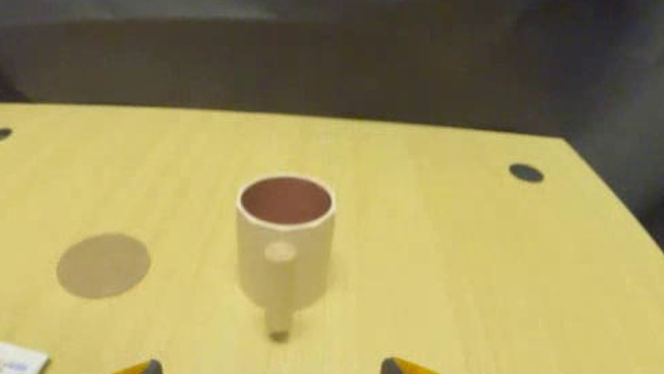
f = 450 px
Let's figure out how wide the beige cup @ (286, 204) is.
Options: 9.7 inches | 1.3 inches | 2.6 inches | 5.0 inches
2.6 inches
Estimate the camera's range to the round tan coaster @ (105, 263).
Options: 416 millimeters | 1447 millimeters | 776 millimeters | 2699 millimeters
416 millimeters
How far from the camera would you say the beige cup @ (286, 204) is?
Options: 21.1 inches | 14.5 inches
14.5 inches
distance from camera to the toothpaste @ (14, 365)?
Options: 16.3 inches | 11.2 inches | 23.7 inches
11.2 inches
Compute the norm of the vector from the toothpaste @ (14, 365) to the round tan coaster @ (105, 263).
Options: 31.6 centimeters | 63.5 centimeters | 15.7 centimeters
15.7 centimeters
